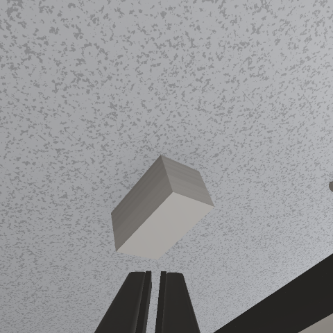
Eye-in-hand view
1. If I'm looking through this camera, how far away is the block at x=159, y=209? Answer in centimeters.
21.2 centimeters
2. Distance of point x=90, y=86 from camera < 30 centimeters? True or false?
True
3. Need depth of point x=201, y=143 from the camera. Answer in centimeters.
23.1 centimeters
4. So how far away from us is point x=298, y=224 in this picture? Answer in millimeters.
349 millimeters
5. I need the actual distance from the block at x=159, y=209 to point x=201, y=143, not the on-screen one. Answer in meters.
0.059 meters
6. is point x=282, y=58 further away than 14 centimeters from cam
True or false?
True
